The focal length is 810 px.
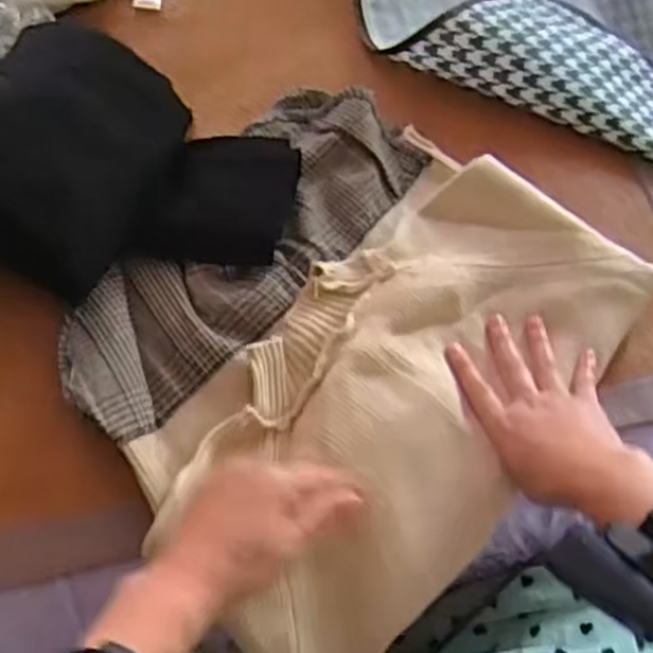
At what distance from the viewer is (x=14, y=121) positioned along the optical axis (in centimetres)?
60.0

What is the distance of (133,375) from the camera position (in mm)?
609

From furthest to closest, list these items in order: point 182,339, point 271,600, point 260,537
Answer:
point 182,339
point 271,600
point 260,537

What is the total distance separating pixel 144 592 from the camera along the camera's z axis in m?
0.440

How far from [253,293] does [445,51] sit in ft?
0.974

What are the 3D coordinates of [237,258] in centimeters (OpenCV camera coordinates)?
(-7.4, -5.7, 67.6)

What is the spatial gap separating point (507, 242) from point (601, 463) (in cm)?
22.1

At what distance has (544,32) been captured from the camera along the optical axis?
0.750 meters

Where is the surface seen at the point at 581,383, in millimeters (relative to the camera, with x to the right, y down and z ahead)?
(195, 43, 625)

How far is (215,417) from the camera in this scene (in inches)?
24.05

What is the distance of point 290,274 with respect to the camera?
65.5 cm

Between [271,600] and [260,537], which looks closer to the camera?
[260,537]

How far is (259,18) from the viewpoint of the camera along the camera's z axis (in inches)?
31.96

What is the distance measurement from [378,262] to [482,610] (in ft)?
0.942

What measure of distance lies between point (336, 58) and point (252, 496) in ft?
1.565

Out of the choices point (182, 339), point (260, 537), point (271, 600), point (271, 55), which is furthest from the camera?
point (271, 55)

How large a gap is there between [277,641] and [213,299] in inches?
10.17

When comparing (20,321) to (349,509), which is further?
(20,321)

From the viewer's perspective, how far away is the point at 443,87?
0.770 meters

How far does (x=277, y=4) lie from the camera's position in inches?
32.21

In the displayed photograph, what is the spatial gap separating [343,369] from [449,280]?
11.9 cm

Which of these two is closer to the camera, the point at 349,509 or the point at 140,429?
the point at 349,509

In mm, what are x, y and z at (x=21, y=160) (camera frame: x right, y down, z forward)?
(-230, -125, 603)
